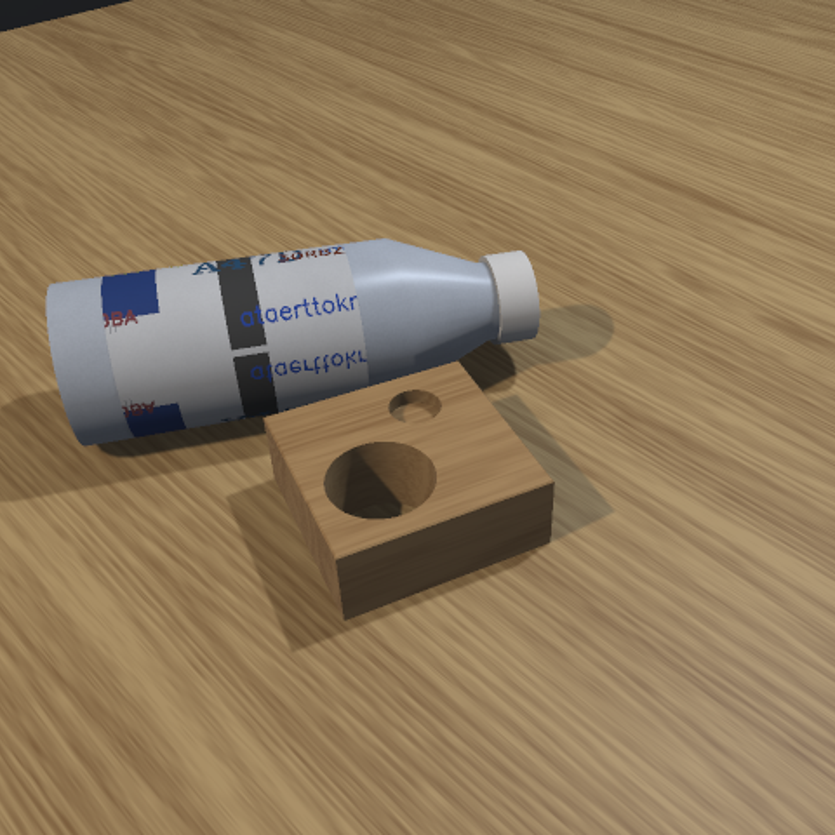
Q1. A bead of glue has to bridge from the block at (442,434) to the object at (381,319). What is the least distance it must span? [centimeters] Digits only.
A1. 0.6

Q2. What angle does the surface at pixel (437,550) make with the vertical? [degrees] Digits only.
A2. 0

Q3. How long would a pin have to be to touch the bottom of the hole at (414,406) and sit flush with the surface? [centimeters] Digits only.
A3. 0.5

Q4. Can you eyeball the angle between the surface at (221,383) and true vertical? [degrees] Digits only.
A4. 5

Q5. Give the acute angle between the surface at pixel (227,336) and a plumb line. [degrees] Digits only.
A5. 37

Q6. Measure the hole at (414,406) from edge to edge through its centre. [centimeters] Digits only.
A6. 1.6

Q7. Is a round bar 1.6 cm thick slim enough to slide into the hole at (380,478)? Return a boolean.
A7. true

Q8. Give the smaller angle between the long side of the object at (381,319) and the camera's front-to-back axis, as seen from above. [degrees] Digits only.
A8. 79

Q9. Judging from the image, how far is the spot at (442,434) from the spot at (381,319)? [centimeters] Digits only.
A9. 4.3

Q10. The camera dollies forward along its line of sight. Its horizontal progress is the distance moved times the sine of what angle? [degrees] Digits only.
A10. 50

